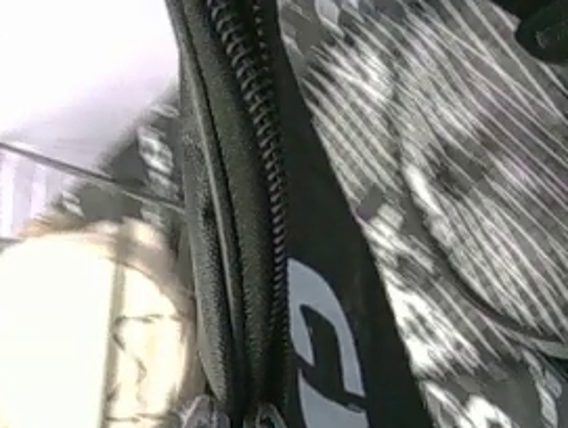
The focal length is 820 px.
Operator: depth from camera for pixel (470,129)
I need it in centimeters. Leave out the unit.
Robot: 46.8
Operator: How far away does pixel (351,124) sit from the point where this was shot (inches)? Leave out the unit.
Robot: 21.2
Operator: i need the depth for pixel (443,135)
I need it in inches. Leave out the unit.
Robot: 19.0
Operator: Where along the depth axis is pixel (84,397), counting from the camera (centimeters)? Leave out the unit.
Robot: 60.2
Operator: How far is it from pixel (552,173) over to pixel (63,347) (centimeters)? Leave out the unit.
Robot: 35.8
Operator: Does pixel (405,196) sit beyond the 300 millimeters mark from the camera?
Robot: yes
